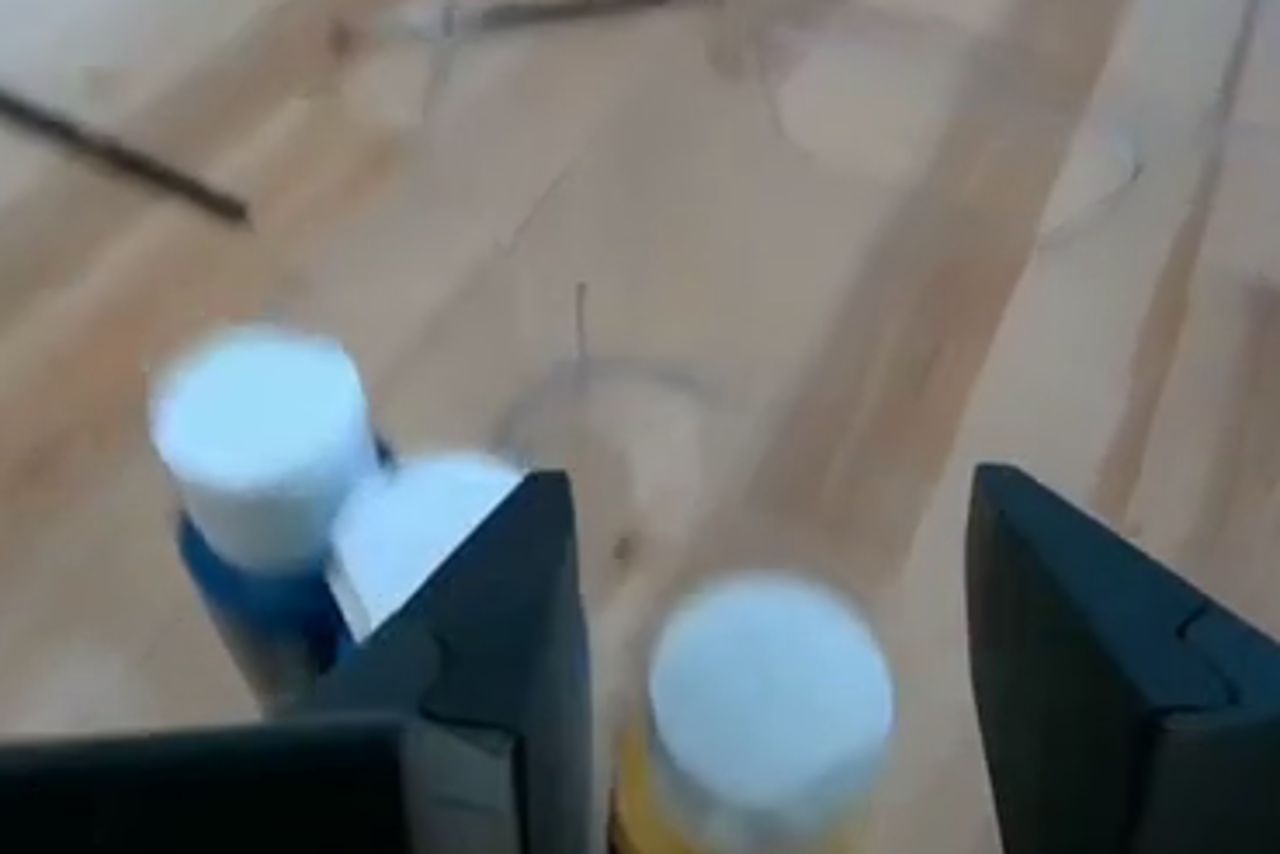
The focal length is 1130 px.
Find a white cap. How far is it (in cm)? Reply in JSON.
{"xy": [258, 411], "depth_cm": 14.6}
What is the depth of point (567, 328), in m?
0.296
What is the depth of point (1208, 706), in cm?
6.6
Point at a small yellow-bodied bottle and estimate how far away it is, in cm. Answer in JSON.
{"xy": [761, 730], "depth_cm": 12.3}
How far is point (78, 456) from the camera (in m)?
0.262
